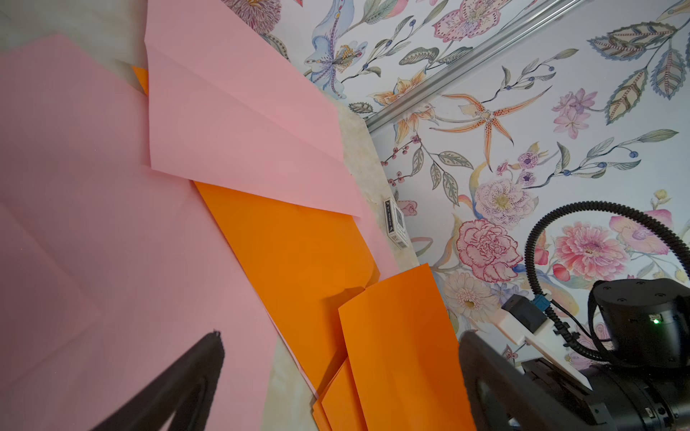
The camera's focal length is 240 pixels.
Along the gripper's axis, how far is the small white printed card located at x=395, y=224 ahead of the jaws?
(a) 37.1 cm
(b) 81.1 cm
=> a
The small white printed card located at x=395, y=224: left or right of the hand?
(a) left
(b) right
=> b
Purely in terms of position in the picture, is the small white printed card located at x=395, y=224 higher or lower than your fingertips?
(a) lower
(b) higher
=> b
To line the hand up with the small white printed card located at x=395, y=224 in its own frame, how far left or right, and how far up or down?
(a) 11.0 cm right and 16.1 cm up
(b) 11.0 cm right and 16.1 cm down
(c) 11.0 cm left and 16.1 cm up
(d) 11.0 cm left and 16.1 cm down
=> b
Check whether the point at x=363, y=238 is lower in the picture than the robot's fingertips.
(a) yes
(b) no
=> b
